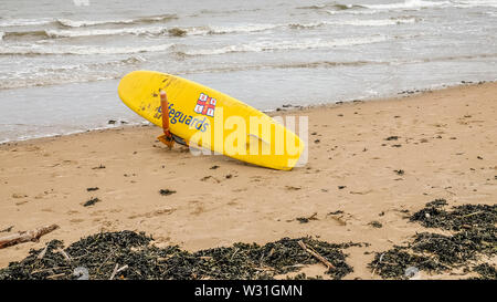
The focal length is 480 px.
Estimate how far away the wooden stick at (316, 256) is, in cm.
349.8
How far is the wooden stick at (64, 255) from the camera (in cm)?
364.1
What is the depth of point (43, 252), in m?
3.660
